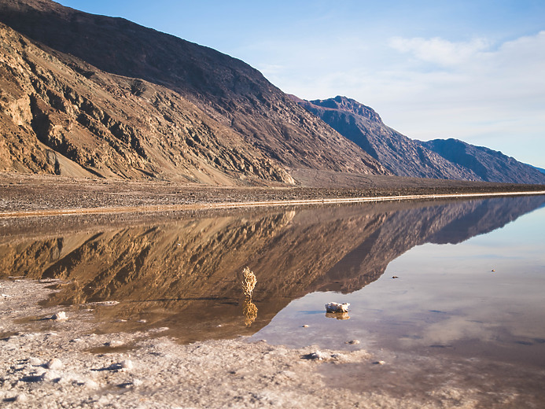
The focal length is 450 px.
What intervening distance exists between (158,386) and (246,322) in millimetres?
2863

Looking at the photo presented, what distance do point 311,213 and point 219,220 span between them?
34.6 ft

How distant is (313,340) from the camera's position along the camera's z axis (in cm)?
695

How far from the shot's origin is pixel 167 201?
45.1 m

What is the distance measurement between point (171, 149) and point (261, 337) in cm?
7564

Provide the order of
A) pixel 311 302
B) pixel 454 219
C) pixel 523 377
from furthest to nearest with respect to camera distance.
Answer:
pixel 454 219 > pixel 311 302 > pixel 523 377

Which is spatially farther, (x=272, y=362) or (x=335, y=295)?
(x=335, y=295)

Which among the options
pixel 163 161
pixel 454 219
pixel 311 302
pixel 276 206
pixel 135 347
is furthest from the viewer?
pixel 163 161

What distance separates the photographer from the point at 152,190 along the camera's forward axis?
178ft

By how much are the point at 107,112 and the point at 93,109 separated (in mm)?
2549

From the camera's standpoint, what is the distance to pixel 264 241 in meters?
19.7

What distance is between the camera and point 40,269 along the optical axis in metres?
13.2

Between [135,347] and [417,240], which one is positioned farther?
[417,240]

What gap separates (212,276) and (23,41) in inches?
2989

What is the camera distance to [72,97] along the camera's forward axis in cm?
6901

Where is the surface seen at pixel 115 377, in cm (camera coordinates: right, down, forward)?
(-193, 212, 548)

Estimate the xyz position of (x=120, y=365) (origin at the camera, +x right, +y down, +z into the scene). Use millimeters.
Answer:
(-1958, 2076, 5774)

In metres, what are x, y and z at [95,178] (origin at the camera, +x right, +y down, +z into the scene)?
(-21.86, -3.15, 55.27)

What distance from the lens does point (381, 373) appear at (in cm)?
566

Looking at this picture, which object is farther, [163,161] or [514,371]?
[163,161]

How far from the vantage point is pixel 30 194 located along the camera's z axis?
3887 centimetres

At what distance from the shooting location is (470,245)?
19.1 meters

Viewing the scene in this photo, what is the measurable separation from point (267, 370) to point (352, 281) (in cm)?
658
